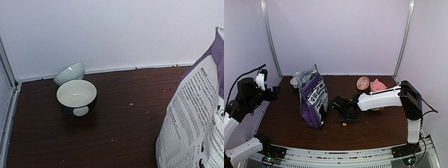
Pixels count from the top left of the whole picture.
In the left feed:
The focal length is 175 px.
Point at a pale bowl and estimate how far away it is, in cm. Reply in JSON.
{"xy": [69, 73], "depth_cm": 51.0}
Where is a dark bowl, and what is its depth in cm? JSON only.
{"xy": [77, 98], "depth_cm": 46.7}
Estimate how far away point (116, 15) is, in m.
0.529
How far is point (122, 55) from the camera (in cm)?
63.5
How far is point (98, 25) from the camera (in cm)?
54.8
